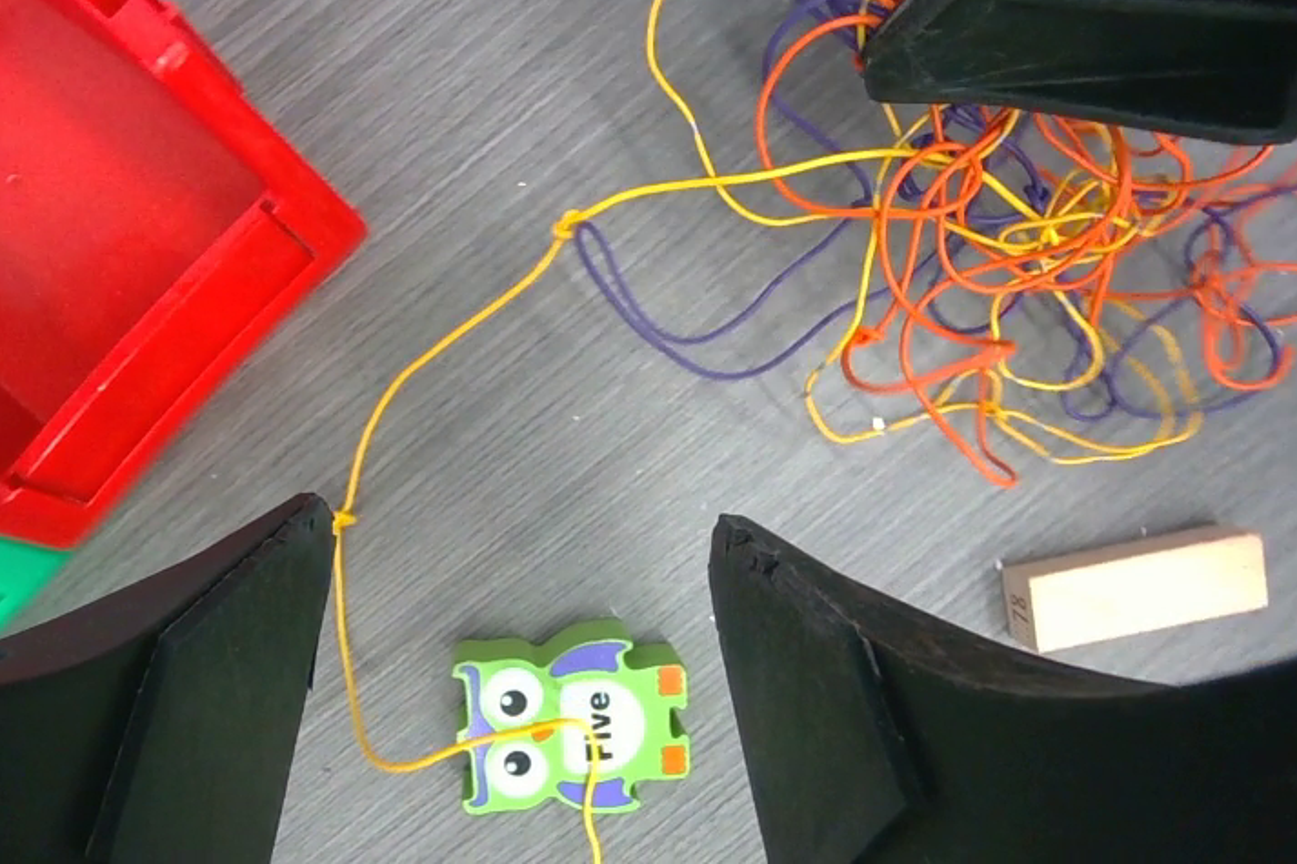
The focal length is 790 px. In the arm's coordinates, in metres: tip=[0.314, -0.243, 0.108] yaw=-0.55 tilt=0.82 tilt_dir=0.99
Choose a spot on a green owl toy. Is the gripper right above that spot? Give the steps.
Green owl toy: pixel (595, 681)
Going straight down, the gripper lands at: (513, 473)
Gap right in the picture ≈ 0.024 m
Gap up in the picture ≈ -0.060 m
Picture right, in the arm's axes = (cos(yaw), sin(yaw)) = (cos(-0.55), sin(-0.55)) = (0.853, -0.523)
Picture up, in the arm's axes = (-sin(yaw), cos(yaw)) = (0.523, 0.853)
Move = gap right × picture right + gap up × picture up = 0.024 × (0.853, -0.523) + (-0.060) × (0.523, 0.853) = (-0.011, -0.064) m
Goal = tip + move = (0.314, -0.243) + (-0.011, -0.064) = (0.303, -0.307) m
Distance to move = √((-0.011)² + (-0.064)²) = 0.065 m
Lined up (within 0.02 m)? 0.065 ≥ 0.02, so no
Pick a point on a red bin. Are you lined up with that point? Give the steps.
Red bin: pixel (55, 228)
Going straight down, the gripper lands at: (513, 473)
Gap right in the picture ≈ -0.135 m
Gap up in the picture ≈ 0.073 m
Picture right, in the arm's axes = (cos(yaw), sin(yaw)) = (cos(-0.55), sin(-0.55)) = (0.853, -0.523)
Picture up, in the arm's axes = (-sin(yaw), cos(yaw)) = (0.523, 0.853)
Move = gap right × picture right + gap up × picture up = -0.135 × (0.853, -0.523) + 0.073 × (0.523, 0.853) = (-0.077, 0.133) m
Goal = tip + move = (0.314, -0.243) + (-0.077, 0.133) = (0.237, -0.110) m
Distance to move = √((-0.077)² + 0.133²) = 0.154 m
Lined up (within 0.02 m)? 0.154 ≥ 0.02, so no
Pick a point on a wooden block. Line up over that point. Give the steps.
Wooden block: pixel (1185, 577)
Going straight down, the gripper lands at: (513, 473)
Gap right in the picture ≈ 0.209 m
Gap up in the picture ≈ -0.033 m
Picture right, in the arm's axes = (cos(yaw), sin(yaw)) = (cos(-0.55), sin(-0.55)) = (0.853, -0.523)
Picture up, in the arm's axes = (-sin(yaw), cos(yaw)) = (0.523, 0.853)
Move = gap right × picture right + gap up × picture up = 0.209 × (0.853, -0.523) + (-0.033) × (0.523, 0.853) = (0.161, -0.137) m
Goal = tip + move = (0.314, -0.243) + (0.161, -0.137) = (0.475, -0.380) m
Distance to move = √(0.161² + (-0.137)²) = 0.211 m
Lined up before moving (within 0.02 m)? 0.211 ≥ 0.02, so no
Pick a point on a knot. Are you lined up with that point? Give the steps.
Knot: pixel (570, 219)
Going straight down, the gripper lands at: (513, 473)
Gap right in the picture ≈ 0.017 m
Gap up in the picture ≈ 0.077 m
Picture right, in the arm's axes = (cos(yaw), sin(yaw)) = (cos(-0.55), sin(-0.55)) = (0.853, -0.523)
Picture up, in the arm's axes = (-sin(yaw), cos(yaw)) = (0.523, 0.853)
Move = gap right × picture right + gap up × picture up = 0.017 × (0.853, -0.523) + 0.077 × (0.523, 0.853) = (0.055, 0.057) m
Goal = tip + move = (0.314, -0.243) + (0.055, 0.057) = (0.369, -0.186) m
Distance to move = √(0.055² + 0.057²) = 0.079 m
Lined up (within 0.02 m)? 0.079 ≥ 0.02, so no
